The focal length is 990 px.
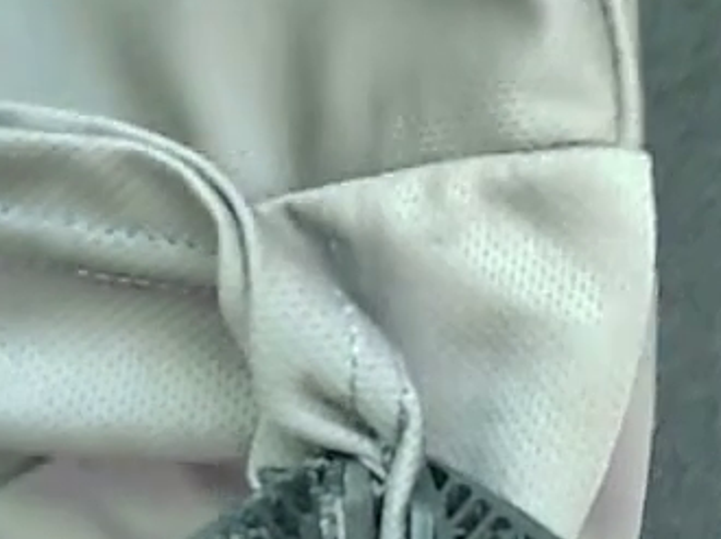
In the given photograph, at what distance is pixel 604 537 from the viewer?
16.3 centimetres

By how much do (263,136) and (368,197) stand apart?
20 millimetres

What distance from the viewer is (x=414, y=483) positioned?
0.426 feet

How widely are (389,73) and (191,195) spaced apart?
0.114 ft

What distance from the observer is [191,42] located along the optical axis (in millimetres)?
153

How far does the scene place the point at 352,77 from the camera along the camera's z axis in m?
0.151

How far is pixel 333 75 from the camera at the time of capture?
5.97 inches

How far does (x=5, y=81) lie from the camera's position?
156 millimetres

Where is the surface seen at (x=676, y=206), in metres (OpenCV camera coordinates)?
(0.054, -0.011, 0.167)

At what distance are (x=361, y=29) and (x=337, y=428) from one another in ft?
0.195

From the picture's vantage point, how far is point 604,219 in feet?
0.471

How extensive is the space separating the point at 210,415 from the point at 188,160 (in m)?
0.039

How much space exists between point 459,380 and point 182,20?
68 millimetres

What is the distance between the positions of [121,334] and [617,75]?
0.279ft

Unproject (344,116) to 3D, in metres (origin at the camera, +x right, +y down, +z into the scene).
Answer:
(-0.002, -0.023, 0.152)

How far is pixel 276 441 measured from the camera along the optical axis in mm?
148

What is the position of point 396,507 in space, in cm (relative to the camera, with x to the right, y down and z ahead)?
(0.5, 3.1, 12.7)

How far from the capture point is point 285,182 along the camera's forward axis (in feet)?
0.507
